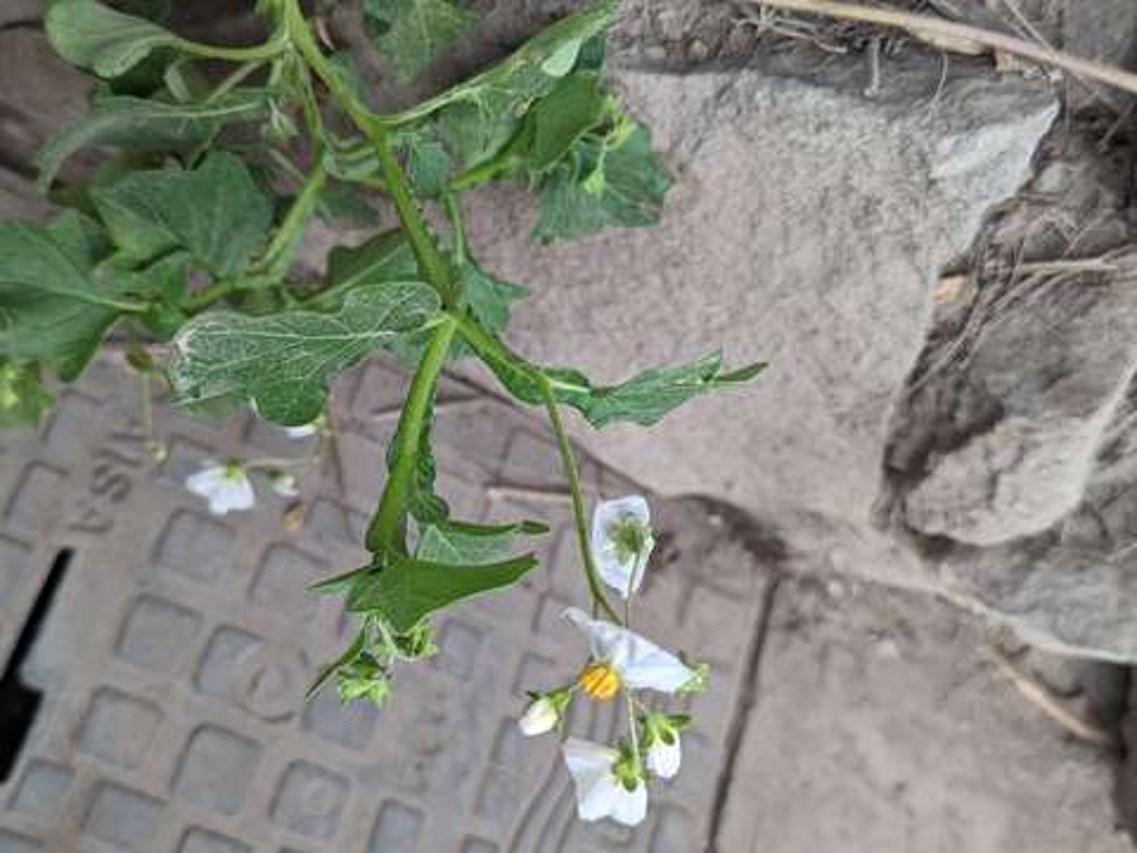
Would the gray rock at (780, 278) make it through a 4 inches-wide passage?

No

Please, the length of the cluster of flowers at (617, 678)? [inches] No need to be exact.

About 3 inches

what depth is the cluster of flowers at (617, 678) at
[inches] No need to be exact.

About 17 inches

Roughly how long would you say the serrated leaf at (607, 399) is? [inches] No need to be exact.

About 3 inches

